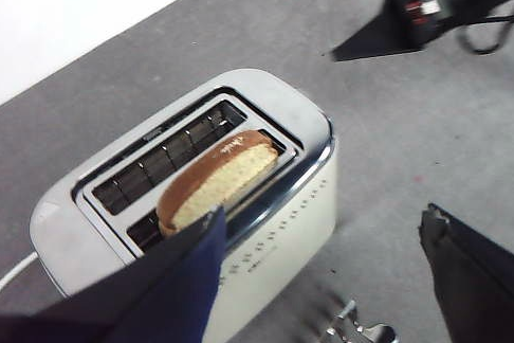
The actual length of the bread is close to 10.2 cm.
